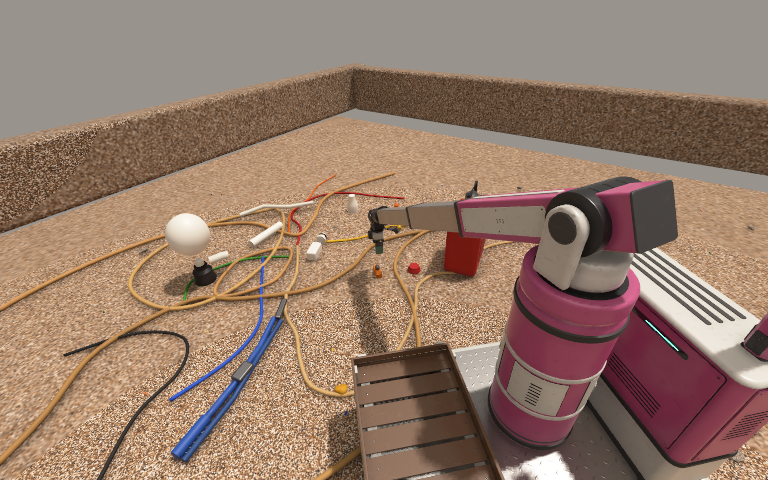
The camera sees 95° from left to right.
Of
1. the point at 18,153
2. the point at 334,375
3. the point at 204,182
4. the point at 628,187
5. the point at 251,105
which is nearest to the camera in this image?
the point at 628,187

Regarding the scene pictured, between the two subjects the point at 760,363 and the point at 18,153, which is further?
the point at 18,153

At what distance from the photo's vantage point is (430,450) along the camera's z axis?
3.100 feet

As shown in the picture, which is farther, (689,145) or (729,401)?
(689,145)

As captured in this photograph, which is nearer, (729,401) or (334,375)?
(729,401)

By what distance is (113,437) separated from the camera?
1.257m

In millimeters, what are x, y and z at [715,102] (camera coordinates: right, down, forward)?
(2667, -1106, 2847)

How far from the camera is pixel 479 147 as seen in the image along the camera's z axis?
3.606m

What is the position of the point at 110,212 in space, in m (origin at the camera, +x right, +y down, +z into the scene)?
(-2.040, -0.205, 2.640)

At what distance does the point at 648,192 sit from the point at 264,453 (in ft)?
4.312

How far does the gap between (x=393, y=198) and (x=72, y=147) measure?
7.745ft

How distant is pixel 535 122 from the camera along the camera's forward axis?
3.684 meters

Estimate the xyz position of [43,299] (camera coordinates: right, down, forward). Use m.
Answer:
(-1.793, 0.313, 1.864)

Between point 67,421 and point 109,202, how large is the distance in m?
2.012

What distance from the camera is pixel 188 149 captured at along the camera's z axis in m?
3.247

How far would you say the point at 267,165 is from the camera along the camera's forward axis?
131.31 inches

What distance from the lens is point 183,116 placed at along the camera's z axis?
312.4 cm

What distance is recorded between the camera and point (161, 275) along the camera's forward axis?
2.007 metres

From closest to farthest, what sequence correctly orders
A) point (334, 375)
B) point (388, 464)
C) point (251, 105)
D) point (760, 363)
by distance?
point (760, 363) → point (388, 464) → point (334, 375) → point (251, 105)

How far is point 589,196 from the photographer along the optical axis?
600 mm

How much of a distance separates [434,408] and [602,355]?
0.505 m

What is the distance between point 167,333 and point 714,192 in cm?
374.5

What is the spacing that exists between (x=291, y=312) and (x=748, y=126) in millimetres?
3721
